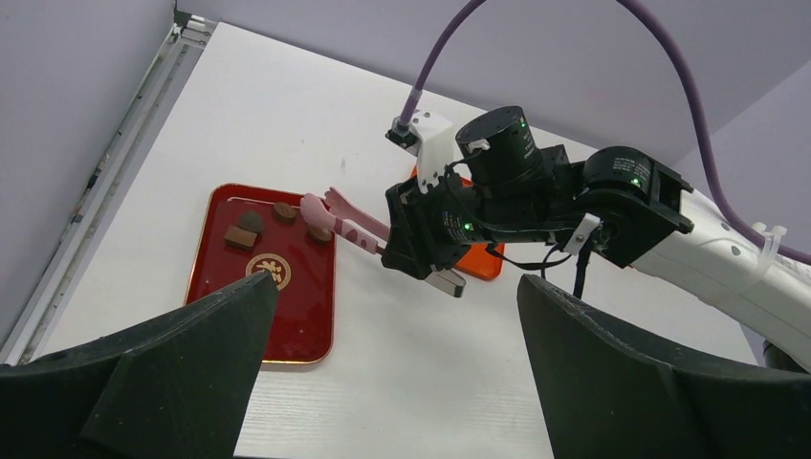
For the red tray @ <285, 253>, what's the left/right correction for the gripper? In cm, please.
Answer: left by 16.5 centimeters
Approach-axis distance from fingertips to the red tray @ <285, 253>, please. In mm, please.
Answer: 244 millimeters
